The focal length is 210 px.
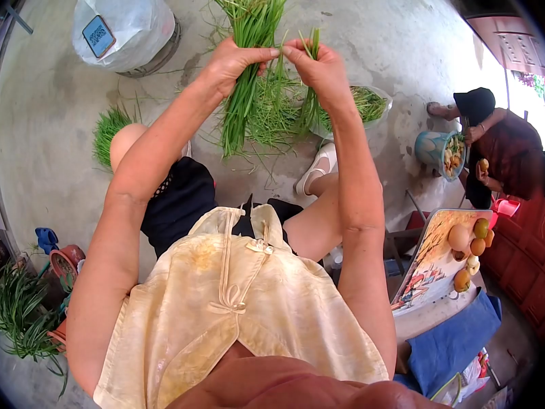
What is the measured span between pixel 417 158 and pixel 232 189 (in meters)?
0.96

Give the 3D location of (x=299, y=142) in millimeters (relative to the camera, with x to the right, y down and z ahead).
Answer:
(111, -243, 805)

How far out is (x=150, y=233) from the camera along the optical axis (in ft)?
1.31

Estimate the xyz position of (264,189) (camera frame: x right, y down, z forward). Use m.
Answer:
(-0.033, -0.060, 0.860)

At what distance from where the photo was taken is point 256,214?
0.57 meters

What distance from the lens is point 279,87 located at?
712 mm

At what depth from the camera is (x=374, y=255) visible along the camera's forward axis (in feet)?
0.97

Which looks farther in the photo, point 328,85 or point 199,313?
point 328,85

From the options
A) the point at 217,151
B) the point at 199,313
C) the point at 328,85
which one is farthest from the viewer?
the point at 217,151

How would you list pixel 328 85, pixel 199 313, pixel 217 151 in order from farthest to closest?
pixel 217 151 > pixel 328 85 > pixel 199 313

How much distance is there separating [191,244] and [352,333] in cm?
23.1

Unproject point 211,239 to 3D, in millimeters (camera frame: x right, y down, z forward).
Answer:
(-92, 53, 307)

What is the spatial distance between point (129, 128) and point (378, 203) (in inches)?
17.63

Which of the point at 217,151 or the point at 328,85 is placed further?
the point at 217,151

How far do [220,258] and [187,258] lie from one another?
5.2 cm

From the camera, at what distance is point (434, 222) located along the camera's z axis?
1.364ft

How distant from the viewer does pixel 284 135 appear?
0.79 meters

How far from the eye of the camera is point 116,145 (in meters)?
0.28

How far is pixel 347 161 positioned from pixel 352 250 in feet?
0.47

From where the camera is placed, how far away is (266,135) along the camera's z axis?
2.542ft

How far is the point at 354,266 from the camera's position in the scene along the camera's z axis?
29.0cm

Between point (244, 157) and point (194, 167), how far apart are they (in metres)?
0.31
